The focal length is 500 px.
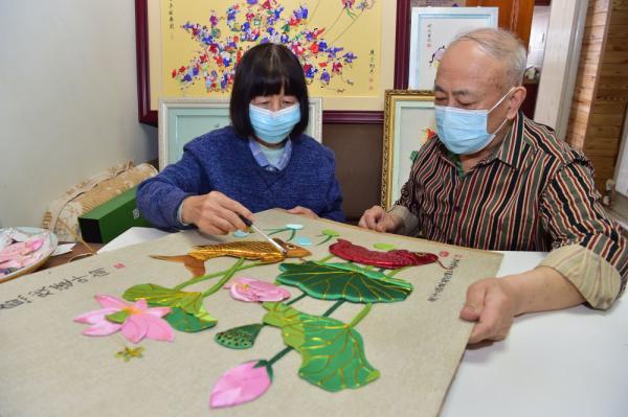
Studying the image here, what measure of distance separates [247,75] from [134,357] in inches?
34.5

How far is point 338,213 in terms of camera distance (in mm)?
1496

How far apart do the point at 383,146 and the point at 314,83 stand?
14.8 inches

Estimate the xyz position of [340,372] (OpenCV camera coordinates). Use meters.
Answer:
(0.03, 0.18, 0.55)

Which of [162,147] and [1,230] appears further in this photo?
[162,147]

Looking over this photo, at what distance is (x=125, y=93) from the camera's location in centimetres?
196

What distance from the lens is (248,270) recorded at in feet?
2.82

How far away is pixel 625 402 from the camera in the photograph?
60cm

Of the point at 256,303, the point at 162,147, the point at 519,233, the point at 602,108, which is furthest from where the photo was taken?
the point at 602,108

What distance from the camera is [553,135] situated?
3.71 feet

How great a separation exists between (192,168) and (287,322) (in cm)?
76

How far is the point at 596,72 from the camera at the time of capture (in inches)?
122

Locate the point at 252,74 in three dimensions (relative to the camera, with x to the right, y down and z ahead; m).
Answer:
(-0.16, -0.34, 1.27)

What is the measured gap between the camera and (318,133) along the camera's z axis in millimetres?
1855

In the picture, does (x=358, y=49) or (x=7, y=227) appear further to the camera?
(x=358, y=49)

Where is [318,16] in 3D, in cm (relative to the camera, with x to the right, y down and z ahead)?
(2, -75, 194)

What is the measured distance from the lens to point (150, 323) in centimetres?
65

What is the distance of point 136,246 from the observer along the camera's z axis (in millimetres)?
922

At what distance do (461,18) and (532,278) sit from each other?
1.44 metres

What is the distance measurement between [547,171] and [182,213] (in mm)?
785

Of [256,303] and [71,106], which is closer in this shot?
[256,303]

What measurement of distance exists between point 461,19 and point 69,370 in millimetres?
1873

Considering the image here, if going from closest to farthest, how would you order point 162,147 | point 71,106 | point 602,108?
point 71,106 < point 162,147 < point 602,108
